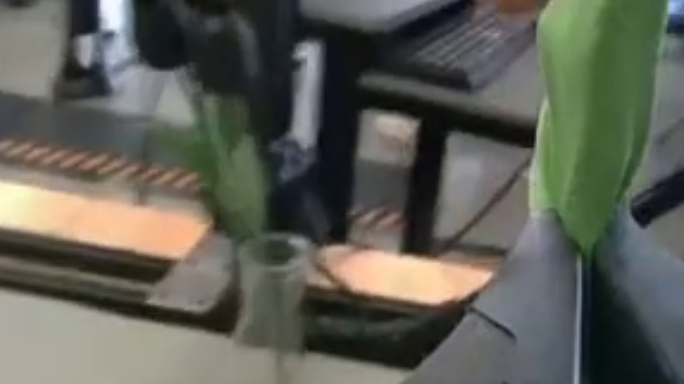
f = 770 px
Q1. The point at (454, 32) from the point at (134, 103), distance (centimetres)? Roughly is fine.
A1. About 226 centimetres.

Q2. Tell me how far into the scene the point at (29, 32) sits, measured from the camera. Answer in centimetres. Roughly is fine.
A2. About 390 centimetres.

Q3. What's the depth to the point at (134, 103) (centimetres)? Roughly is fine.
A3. About 333 centimetres.

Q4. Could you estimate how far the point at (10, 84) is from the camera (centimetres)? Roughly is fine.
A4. About 335 centimetres.

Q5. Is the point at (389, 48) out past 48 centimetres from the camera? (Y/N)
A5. Y.

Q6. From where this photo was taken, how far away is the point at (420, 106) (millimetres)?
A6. About 1113 millimetres.

